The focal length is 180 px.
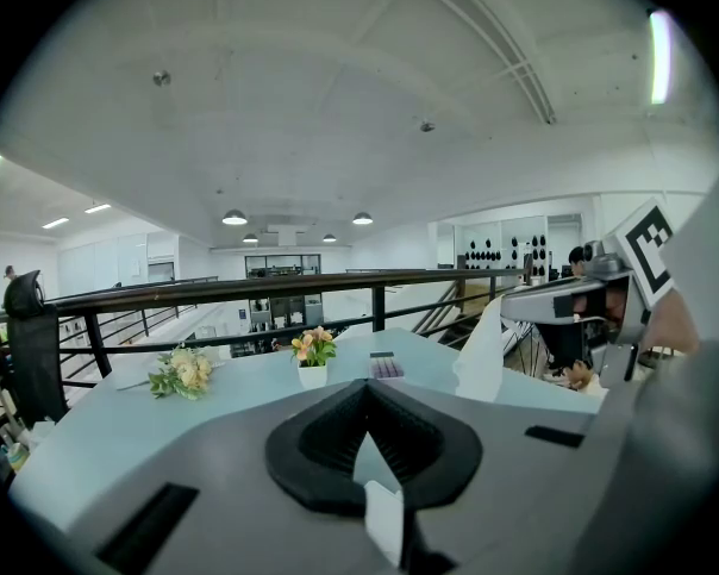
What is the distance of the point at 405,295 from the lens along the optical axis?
2.717 m

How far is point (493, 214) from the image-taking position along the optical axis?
3.581m

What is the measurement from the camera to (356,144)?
274.9 cm

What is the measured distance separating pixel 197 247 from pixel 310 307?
4.775 meters

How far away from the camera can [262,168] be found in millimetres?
3047

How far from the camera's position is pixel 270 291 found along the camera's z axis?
2.155ft

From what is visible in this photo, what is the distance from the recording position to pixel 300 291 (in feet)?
2.324

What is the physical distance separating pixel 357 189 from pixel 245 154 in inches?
108.16

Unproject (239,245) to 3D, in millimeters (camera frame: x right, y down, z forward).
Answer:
(-4043, -1410, 5368)

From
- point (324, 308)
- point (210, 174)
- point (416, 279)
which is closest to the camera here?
point (416, 279)

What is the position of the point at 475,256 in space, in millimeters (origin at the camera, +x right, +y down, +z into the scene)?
(3067, -824, 4229)

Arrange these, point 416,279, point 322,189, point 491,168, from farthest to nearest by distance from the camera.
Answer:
point 322,189 → point 491,168 → point 416,279

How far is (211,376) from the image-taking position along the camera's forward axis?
39.8 centimetres

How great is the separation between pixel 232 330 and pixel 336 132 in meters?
6.504

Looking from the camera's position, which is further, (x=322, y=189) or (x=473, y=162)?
(x=322, y=189)

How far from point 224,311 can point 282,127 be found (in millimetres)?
5654

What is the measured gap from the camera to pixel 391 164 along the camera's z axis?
10.948 feet

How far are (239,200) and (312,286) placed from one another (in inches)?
194.59

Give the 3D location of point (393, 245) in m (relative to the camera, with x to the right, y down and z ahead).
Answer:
(1.027, -1.267, 5.312)

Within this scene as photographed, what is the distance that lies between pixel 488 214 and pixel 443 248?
4.785 feet

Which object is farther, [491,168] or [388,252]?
[388,252]

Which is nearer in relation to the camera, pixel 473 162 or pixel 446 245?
pixel 473 162

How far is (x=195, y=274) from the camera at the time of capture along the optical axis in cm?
412.8
